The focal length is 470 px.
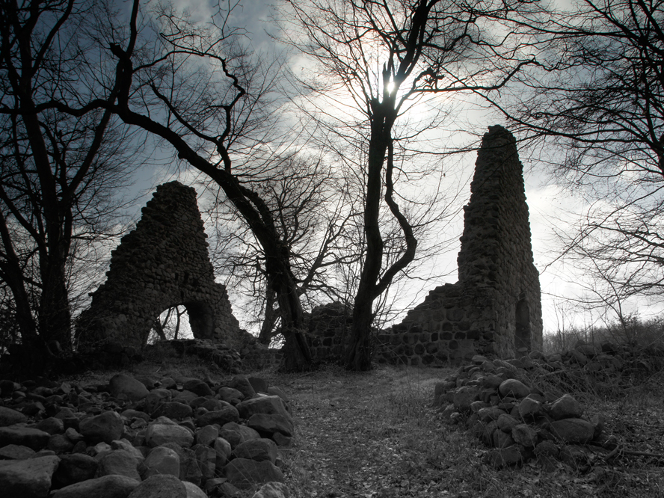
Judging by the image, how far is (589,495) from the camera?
2.29 m

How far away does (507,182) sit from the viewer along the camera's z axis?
899 centimetres

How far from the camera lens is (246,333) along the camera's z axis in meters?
14.4

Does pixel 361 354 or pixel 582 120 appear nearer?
pixel 582 120

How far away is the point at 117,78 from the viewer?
7434 millimetres

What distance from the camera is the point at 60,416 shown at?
311 cm

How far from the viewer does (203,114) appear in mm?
7379

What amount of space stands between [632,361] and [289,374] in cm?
460

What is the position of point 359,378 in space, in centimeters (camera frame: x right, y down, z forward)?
(38, 181, 651)

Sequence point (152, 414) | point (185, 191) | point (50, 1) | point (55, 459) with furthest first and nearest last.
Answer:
point (185, 191), point (50, 1), point (152, 414), point (55, 459)

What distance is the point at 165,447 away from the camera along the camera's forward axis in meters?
2.59

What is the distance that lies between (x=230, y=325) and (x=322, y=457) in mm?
10022

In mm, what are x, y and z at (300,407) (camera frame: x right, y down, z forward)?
(-319, 1636, 4832)

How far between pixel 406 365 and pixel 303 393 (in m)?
2.83

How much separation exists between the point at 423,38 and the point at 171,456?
6432 mm

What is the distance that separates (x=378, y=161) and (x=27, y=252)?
512cm

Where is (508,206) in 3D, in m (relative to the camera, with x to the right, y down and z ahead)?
(3.43, -0.82, 9.00)

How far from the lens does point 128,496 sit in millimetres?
2008

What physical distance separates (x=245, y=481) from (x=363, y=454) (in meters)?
1.03

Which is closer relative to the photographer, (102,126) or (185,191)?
(102,126)

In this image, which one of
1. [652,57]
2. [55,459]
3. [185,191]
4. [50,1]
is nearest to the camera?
[55,459]

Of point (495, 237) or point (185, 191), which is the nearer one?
point (495, 237)

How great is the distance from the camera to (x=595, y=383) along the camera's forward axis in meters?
3.91
